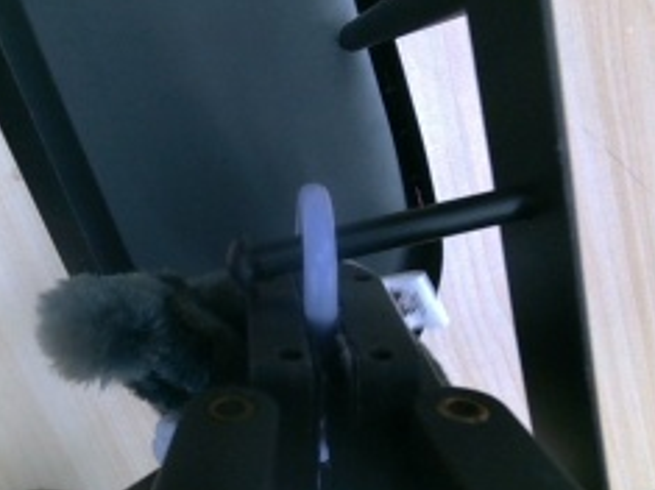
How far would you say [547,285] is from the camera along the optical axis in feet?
0.29

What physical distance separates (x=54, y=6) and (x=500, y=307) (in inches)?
9.43

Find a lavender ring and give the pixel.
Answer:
[313, 260]

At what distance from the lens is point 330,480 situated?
84mm

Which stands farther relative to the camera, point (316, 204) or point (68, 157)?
point (68, 157)

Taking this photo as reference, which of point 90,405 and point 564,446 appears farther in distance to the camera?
point 90,405

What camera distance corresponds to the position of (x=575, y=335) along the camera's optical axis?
0.279ft

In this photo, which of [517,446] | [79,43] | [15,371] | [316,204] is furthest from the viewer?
[15,371]

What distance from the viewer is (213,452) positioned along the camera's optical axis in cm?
6.2

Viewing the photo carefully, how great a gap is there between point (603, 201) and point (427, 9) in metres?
0.18

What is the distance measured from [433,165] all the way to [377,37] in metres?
0.09

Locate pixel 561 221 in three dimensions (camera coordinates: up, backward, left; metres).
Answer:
(0.003, -0.082, -0.030)

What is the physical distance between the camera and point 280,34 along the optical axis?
25.3 centimetres

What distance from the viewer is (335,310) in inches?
3.78

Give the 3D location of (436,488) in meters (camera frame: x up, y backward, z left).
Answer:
(-0.026, -0.066, -0.012)

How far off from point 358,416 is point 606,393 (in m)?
0.28

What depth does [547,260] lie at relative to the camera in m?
0.09

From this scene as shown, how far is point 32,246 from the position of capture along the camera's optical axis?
0.27 m
